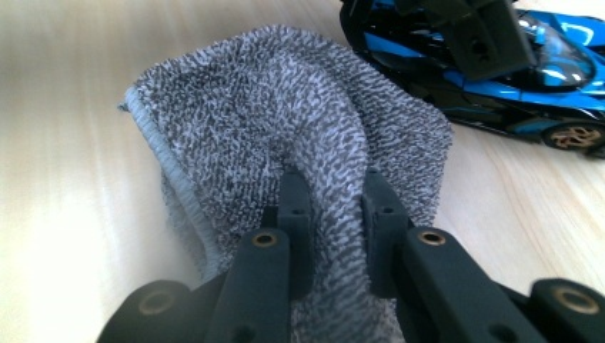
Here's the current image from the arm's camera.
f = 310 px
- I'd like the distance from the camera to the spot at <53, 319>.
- 13.1 centimeters
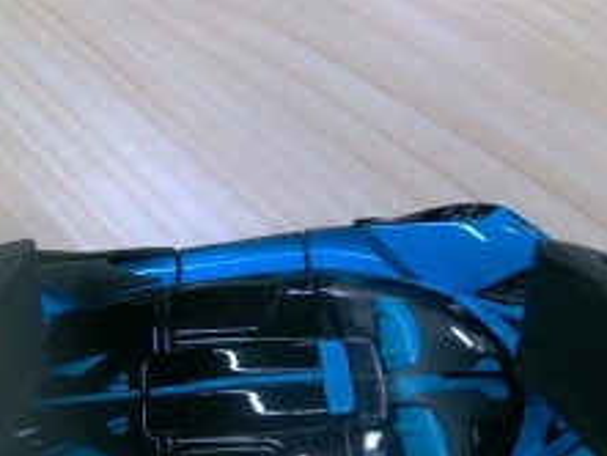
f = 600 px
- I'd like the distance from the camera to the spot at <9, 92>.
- 16.0 centimeters
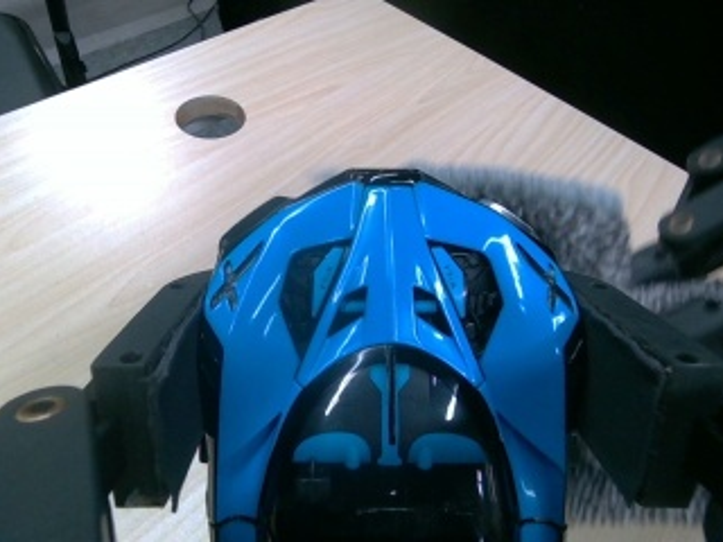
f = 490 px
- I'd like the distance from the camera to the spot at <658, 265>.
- 13.7 centimeters
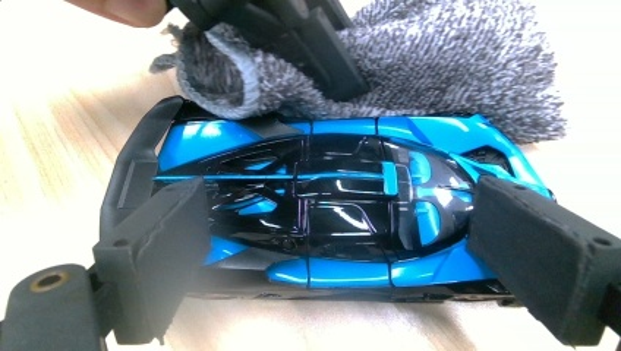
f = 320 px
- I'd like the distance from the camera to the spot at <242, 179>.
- 10.2 centimeters
